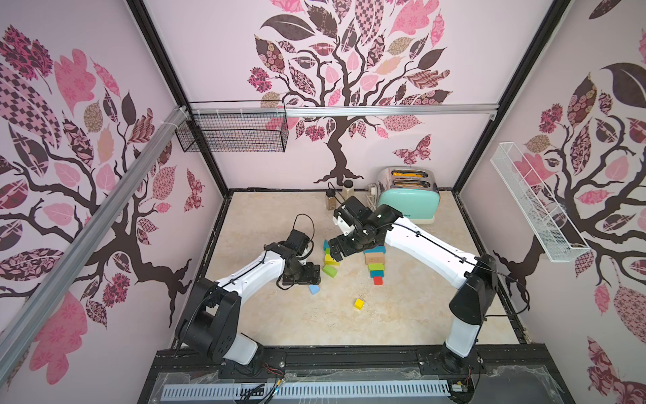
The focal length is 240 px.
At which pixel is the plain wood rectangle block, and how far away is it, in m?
(369, 256), 0.990 m
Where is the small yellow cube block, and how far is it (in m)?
(359, 304), 0.857 m
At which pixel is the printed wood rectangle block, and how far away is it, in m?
(369, 259), 0.978 m
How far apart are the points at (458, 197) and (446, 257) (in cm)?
91.3
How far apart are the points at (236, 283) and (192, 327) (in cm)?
10.7
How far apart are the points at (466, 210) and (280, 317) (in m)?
1.003
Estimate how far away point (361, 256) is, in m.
0.999
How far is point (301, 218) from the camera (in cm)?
113.5
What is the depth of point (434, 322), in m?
0.837
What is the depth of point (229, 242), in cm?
104.2
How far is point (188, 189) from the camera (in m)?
0.980
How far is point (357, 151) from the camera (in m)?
1.123
